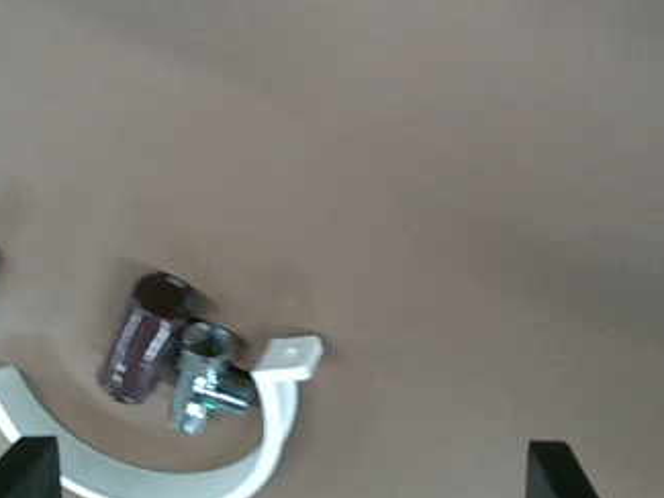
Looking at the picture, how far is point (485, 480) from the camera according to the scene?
396 mm

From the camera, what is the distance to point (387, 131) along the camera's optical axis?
0.31 meters

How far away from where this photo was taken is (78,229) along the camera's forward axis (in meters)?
0.37

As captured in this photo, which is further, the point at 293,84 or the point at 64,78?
the point at 64,78

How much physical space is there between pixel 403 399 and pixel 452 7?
0.19m

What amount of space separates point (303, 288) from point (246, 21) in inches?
4.83

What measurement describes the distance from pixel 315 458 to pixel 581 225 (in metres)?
0.18

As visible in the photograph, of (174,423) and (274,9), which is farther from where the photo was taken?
(174,423)

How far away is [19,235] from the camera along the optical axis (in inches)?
14.99

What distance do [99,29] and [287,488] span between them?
0.25 metres

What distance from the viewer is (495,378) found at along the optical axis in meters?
0.36

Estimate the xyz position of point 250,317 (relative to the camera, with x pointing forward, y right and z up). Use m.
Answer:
(0.376, -0.038, -0.032)

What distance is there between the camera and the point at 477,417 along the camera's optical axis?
0.38 meters

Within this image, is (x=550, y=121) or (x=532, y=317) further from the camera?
(x=532, y=317)

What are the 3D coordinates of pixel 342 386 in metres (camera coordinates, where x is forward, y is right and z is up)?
(0.385, 0.005, -0.065)

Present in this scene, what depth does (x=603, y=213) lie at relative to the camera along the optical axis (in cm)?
31.2

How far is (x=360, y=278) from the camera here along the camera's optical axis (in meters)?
0.35
